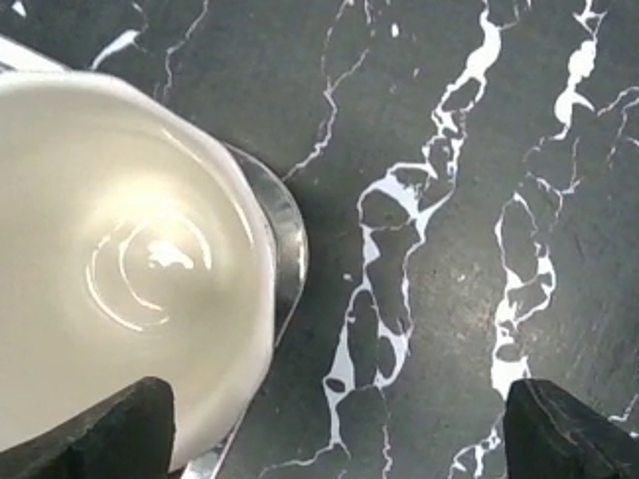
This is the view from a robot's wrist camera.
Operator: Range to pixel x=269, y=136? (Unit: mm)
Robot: 264
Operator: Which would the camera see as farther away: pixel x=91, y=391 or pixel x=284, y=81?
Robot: pixel x=284, y=81
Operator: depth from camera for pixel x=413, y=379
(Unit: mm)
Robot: 266
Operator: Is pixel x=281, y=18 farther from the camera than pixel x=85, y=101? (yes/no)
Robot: yes
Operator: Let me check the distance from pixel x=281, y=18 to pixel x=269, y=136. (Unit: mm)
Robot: 39
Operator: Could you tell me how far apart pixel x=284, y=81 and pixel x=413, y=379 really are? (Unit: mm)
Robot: 110
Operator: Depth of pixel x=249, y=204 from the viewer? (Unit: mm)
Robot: 151
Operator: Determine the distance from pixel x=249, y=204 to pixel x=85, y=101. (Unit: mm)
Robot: 37
